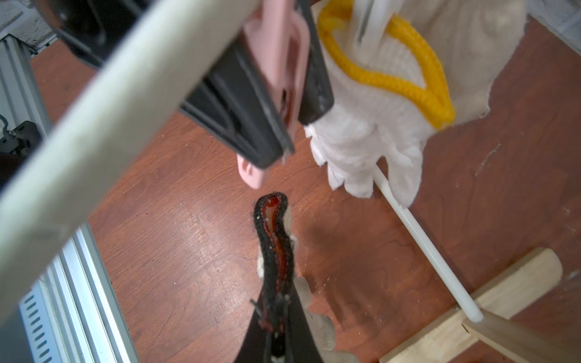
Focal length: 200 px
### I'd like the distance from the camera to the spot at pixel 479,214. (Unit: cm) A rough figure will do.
25 cm.

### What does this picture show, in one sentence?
A close view from a gripper's camera shows a white knit glove with a yellow edge near pink and black clips, above a reddish-brown floor.

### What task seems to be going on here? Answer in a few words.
Hanging up or taking down gloves.

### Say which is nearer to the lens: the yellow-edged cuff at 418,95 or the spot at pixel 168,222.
The yellow-edged cuff at 418,95.

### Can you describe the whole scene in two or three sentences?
A dark gripper reaches in from the bottom, with pink and black clips and a blurry white bar above it. A white knit glove with a yellow edge is at the upper right, and another pale, fabric-like shape shows behind the gripper. Below are a reddish-brown wood-look floor, a white rod meeting a light wooden piece, and a silvery metal frame on the left.

